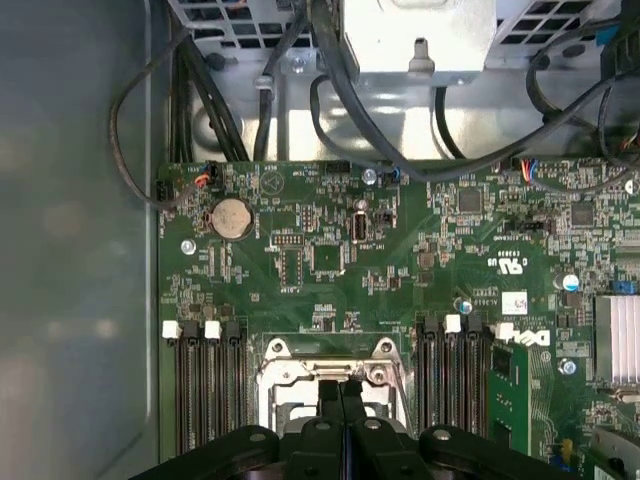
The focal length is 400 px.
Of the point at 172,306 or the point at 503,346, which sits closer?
the point at 503,346

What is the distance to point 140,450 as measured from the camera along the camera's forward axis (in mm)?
190

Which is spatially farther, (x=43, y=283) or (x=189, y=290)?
(x=189, y=290)

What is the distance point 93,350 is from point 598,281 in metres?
0.24

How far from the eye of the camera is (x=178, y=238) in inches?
8.15

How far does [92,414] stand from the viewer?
0.500ft

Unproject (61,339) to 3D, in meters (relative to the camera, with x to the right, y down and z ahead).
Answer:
(-0.088, 0.033, 0.134)

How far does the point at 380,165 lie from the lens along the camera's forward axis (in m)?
0.21

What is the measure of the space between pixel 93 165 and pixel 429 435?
153 millimetres

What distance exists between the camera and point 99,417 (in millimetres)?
157

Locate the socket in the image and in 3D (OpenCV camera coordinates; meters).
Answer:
(301, 373), at (-0.008, 0.065, 0.198)

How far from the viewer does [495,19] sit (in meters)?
0.12

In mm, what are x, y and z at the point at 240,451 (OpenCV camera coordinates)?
(-19, 52, 99)

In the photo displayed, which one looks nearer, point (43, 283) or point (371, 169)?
point (43, 283)

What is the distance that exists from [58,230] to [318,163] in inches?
4.75

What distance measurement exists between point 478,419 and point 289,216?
5.55 inches

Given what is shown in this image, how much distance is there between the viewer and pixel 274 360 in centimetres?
20.1

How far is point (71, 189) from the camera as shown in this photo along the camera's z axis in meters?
0.14
